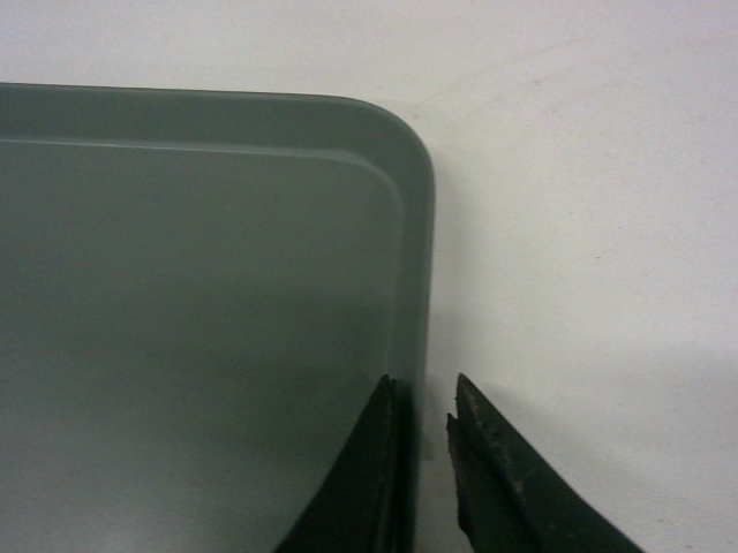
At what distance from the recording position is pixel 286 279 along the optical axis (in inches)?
5.02

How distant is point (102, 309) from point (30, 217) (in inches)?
1.86

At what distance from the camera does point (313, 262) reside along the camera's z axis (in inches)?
5.09

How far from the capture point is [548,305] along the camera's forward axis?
0.123 meters

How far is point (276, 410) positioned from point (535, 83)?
0.460 feet

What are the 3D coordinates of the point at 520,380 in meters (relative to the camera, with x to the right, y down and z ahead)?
(0.035, 0.023, 0.113)

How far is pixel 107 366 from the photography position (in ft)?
0.377

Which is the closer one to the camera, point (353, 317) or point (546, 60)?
point (353, 317)

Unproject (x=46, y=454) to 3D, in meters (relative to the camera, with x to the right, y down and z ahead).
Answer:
(-0.075, 0.039, 0.104)

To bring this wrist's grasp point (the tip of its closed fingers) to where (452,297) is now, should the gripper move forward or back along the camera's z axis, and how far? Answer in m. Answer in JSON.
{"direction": "forward", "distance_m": 0.022}

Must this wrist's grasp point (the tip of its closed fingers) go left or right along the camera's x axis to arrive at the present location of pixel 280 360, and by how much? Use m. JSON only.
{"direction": "left", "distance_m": 0.033}

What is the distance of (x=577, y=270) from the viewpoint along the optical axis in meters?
0.128

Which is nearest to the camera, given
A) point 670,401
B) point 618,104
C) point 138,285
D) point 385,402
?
point 385,402

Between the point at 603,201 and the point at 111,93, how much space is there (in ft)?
0.519

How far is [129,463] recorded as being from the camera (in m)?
0.101

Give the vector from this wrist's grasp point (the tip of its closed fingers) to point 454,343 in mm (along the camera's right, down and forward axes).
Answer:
(10, -8, 16)

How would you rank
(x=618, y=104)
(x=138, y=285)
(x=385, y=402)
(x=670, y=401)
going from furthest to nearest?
1. (x=618, y=104)
2. (x=138, y=285)
3. (x=670, y=401)
4. (x=385, y=402)

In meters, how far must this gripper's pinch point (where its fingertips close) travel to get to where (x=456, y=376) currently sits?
0.016

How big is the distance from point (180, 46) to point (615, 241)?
18.1 cm

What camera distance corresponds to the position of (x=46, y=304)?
0.126 m

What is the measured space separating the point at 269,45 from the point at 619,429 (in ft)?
0.596

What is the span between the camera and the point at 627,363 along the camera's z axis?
0.113 meters

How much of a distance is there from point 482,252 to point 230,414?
7.9 cm

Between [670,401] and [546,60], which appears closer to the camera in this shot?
[670,401]

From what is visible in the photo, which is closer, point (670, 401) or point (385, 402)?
point (385, 402)

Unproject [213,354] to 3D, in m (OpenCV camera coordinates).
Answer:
(-0.042, 0.018, 0.116)

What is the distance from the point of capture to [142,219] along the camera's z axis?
0.140 metres
